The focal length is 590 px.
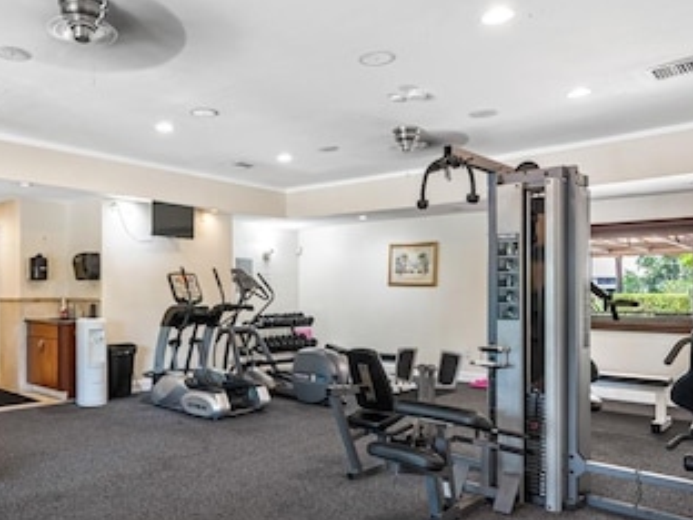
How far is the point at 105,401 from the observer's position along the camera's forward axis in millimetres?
6031

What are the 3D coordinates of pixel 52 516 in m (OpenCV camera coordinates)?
(-1.65, 1.44, 3.01)

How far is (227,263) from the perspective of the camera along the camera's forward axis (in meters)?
8.10

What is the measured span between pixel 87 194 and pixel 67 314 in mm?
1554

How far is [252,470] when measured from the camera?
406 centimetres

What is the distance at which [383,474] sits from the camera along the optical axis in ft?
13.4

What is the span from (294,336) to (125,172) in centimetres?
319

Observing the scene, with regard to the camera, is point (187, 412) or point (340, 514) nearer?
point (340, 514)

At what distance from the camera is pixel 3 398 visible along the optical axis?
6.17 meters

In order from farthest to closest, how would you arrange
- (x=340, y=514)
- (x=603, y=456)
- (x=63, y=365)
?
1. (x=63, y=365)
2. (x=603, y=456)
3. (x=340, y=514)

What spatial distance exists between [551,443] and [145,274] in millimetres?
5059

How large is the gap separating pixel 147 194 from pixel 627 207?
17.6 feet

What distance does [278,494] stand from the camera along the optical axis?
3.61 m

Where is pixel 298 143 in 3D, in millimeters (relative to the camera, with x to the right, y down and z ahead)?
(-538, -1179, 6102)

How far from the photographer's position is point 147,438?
4736 millimetres

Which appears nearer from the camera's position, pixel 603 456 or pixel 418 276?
pixel 603 456

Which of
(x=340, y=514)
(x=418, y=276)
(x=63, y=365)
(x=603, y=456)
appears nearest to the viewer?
(x=340, y=514)

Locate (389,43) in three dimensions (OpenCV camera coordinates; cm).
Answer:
(22, -131, 379)

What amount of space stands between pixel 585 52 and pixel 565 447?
7.98 feet

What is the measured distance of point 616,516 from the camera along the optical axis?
11.9ft

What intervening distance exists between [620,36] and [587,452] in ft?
8.17

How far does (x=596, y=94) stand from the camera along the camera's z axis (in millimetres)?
4937

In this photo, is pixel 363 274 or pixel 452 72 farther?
pixel 363 274
